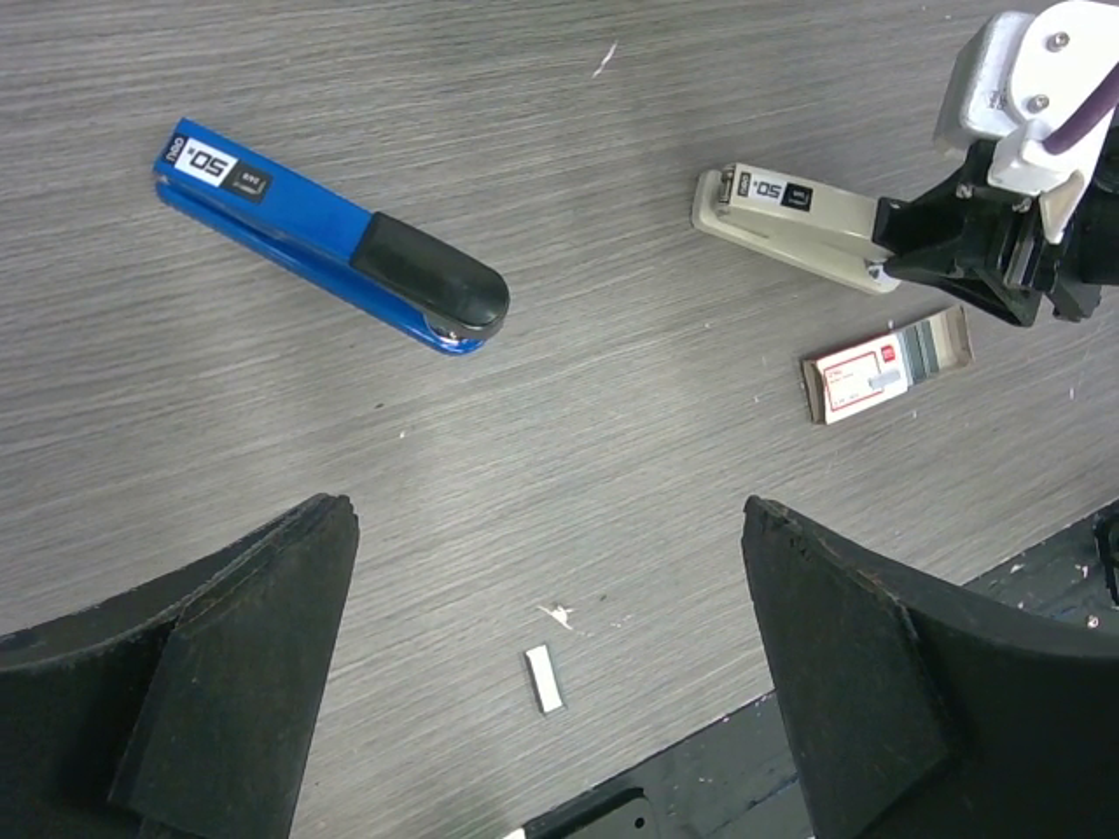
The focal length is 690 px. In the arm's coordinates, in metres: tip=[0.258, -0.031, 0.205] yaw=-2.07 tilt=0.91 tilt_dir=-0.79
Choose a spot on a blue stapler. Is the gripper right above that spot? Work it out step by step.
Blue stapler: pixel (378, 263)
Where the gripper would land: (408, 455)
Error right in the picture ≈ -0.020 m
Error up in the picture ≈ 0.079 m
Picture right, in the arm's axes = (cos(yaw), sin(yaw)) = (cos(-2.07), sin(-2.07)) = (-0.479, -0.878)
Picture up, in the arm's axes = (-sin(yaw), cos(yaw)) = (0.878, -0.479)
Move = error right × picture right + error up × picture up = -0.020 × (-0.479, -0.878) + 0.079 × (0.878, -0.479) = (0.079, -0.020) m
Target = tip + move = (0.258, -0.031) + (0.079, -0.020) = (0.337, -0.051) m
Length of the move = √(0.079² + (-0.020)²) = 0.081 m
Lined up (within 0.02 m)? 0.081 ≥ 0.02, so no
